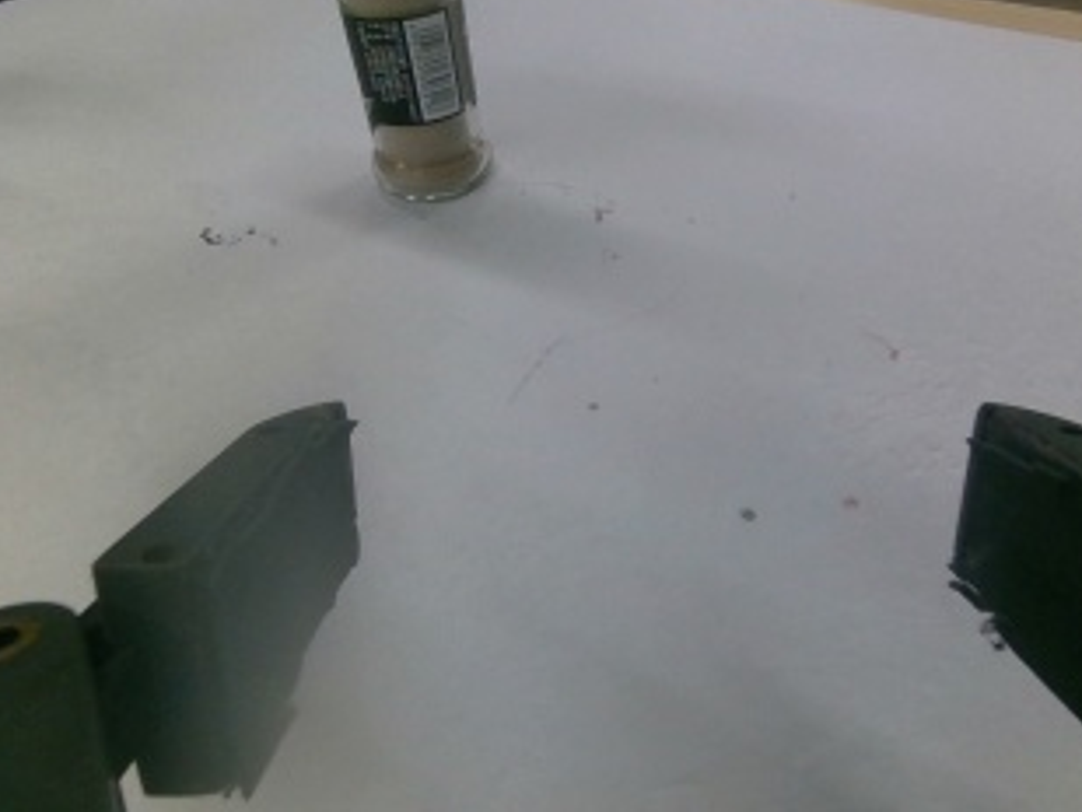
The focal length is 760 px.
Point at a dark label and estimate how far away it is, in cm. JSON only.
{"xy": [411, 50], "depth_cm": 22.4}
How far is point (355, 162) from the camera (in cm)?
28.3
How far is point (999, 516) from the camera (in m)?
0.086
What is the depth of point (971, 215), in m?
0.233
